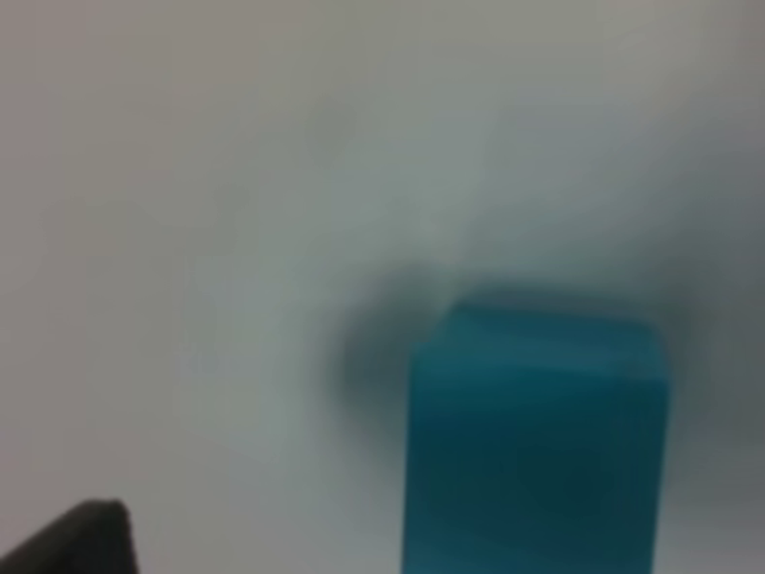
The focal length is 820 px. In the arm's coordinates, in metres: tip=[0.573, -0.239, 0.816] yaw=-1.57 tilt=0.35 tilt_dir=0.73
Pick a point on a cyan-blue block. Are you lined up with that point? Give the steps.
Cyan-blue block: pixel (540, 408)
Spot straight below the gripper: (462, 501)
Offset right in the picture ≈ 0.012 m
Offset up in the picture ≈ 0.015 m
Picture right, in the arm's axes = (cos(yaw), sin(yaw)) = (cos(-1.57), sin(-1.57)) = (0.001, -1.000)
Picture up, in the arm's axes = (-sin(yaw), cos(yaw)) = (1.000, 0.001)
Move = offset right * picture right + offset up * picture up = 0.012 * (0.001, -1.000) + 0.015 * (1.000, 0.001) = (0.015, -0.012) m
Goal = tip + move = (0.573, -0.239) + (0.015, -0.012) = (0.588, -0.251) m
Distance to move = sqrt(0.015^2 + (-0.012)^2) = 0.019 m
Lined up (within 0.02 m)? 0.019 < 0.02, so yes
